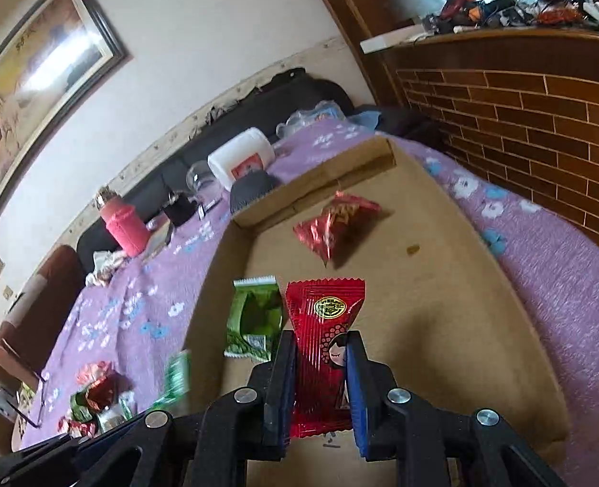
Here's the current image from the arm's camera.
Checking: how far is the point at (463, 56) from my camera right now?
about 63.5 centimeters
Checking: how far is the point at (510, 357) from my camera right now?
about 10.9 centimeters
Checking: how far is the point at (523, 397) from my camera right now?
about 9.2 centimeters
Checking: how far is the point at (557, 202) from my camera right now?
about 60.5 centimeters
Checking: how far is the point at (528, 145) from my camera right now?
about 60.7 centimeters
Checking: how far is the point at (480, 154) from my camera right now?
about 85.5 centimeters
